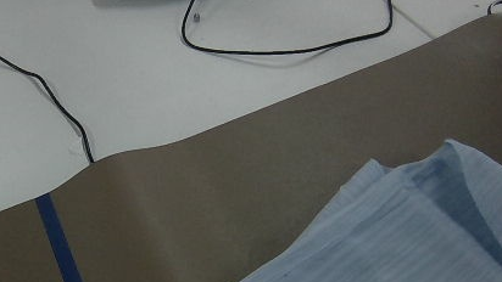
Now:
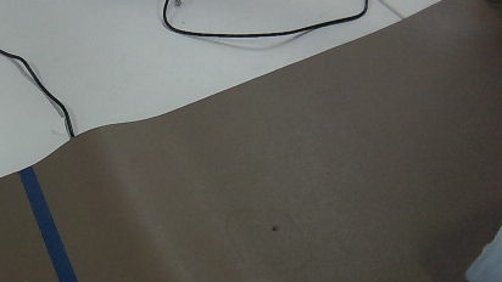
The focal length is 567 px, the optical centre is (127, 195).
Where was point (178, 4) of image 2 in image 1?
[197, 20]
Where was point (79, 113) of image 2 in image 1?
[97, 133]
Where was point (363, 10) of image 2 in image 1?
[388, 26]
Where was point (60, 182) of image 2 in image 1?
[77, 211]
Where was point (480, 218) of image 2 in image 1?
out of view
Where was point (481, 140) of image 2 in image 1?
out of view
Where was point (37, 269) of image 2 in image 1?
out of view
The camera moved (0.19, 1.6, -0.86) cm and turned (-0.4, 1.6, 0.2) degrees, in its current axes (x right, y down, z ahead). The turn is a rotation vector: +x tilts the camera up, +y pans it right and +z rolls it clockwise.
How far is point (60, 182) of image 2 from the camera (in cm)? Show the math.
Same point in image 1: (77, 211)
Lens distortion: small
Without the rotation = (77, 211) rotated by (0.4, -1.6, -0.2) degrees = (61, 207)
Shift in y = 207 - 182 = 25 px
Pixels from centre = 207 - 195 = 12 px
Depth = (focal length * move down - pixels from centre * move ahead) / shift = (567 * 1.6 - 12 * (-0.86)) / 25 = (907.2 - (-10.32)) / 25 = 917.52 / 25 = 36.7 cm
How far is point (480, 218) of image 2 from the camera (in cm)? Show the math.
Same point in image 1: out of view, so can't triangulate
Depth by eye ≈ 31.4 cm
